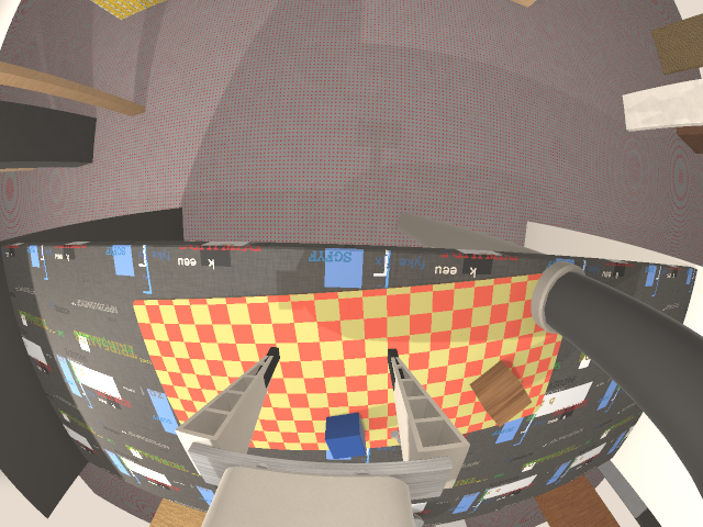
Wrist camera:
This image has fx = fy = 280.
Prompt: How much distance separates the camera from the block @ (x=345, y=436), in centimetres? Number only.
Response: 27.3

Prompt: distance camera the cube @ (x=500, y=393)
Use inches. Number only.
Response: 10.2

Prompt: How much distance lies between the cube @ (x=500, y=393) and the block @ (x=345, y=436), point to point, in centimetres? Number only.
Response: 18.4

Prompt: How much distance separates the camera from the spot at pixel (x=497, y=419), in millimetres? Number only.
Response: 263

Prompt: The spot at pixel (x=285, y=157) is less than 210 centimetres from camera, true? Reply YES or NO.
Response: YES.

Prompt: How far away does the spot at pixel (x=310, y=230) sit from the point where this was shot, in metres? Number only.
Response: 1.153

